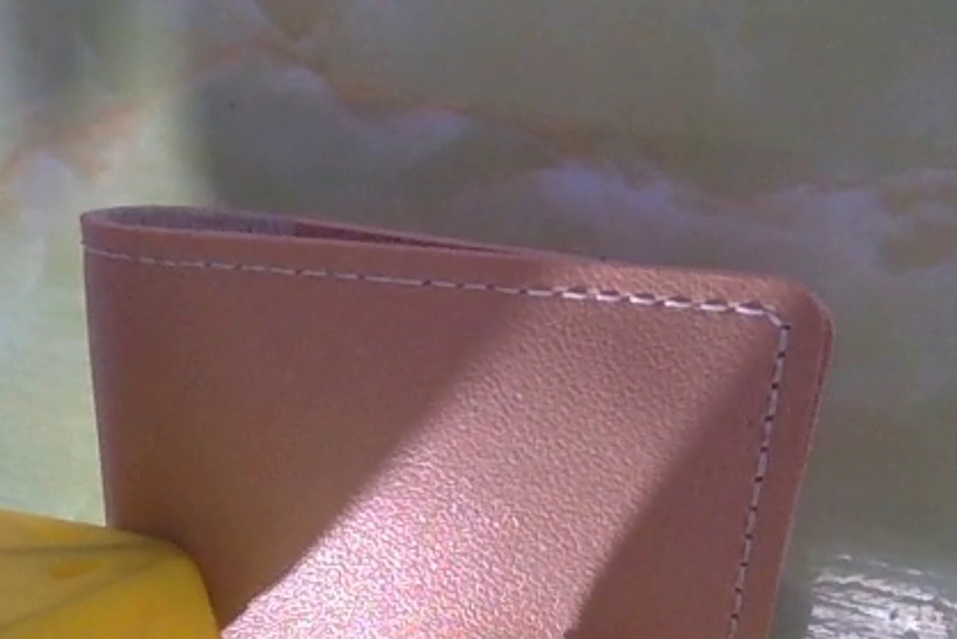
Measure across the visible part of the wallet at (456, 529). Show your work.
Real span ≈ 6.3 cm
Edge pixels: (193, 557), (795, 495)
Span in pixels = √((795 - 193)² + (557 - 495)²) = 605 px
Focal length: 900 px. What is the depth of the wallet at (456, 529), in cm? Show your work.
Depth = focal length · real span / span in pixels = 900 · 6.3 / 605 = 9.4 cm
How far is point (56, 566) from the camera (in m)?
0.086
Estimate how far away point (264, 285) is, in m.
0.085
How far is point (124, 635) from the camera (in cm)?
8.4
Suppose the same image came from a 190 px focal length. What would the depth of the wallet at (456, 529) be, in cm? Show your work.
Depth = focal length · real span / span in pixels = 190 · 6.3 / 605 = 2.0 cm
